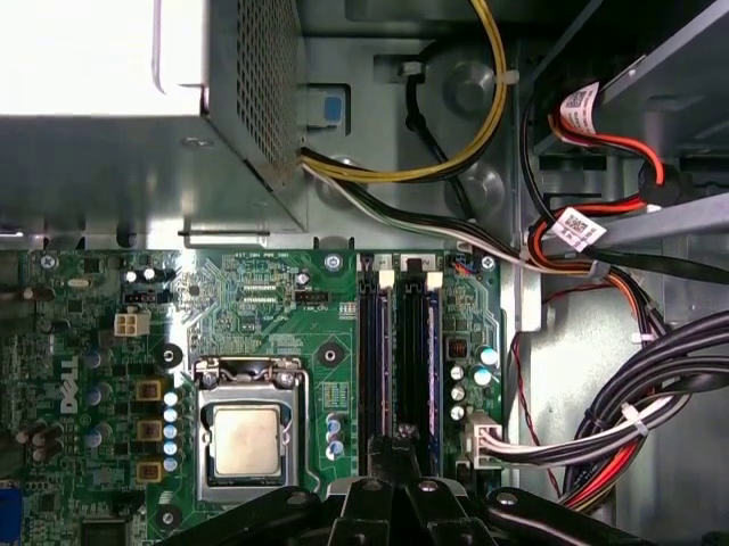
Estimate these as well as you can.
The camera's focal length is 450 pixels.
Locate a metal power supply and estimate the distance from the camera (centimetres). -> [138, 158], 9.4 cm
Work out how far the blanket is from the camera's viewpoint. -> not found
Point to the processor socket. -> [244, 438]
